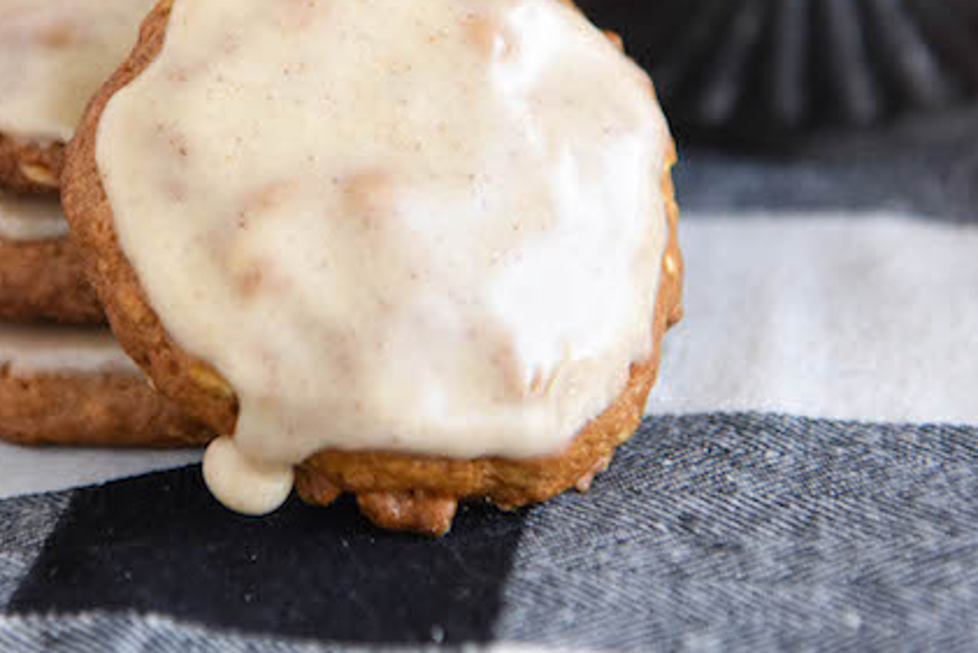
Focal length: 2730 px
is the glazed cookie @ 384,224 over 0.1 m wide No.
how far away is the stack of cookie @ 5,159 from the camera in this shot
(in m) Approximately 0.344 m.
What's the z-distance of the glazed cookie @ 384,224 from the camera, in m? Approximately 0.317 m.
